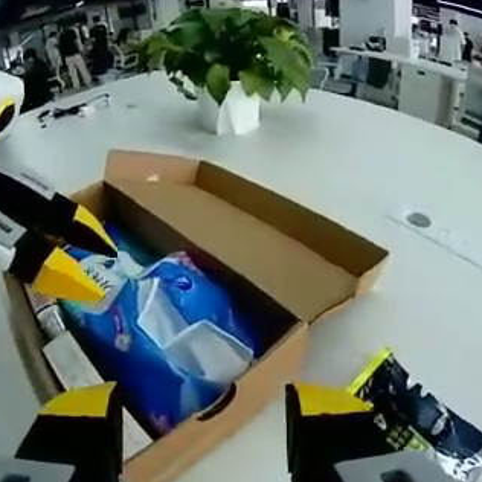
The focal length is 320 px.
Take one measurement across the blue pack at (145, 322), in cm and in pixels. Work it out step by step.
Real span ≈ 10.2 cm
Edges: (99, 354), (210, 279)
Span in pixels = √((210 − 99)² + (354 − 279)²) = 134 px
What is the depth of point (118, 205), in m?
0.36
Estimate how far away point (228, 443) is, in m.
0.21
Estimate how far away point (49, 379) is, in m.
0.19
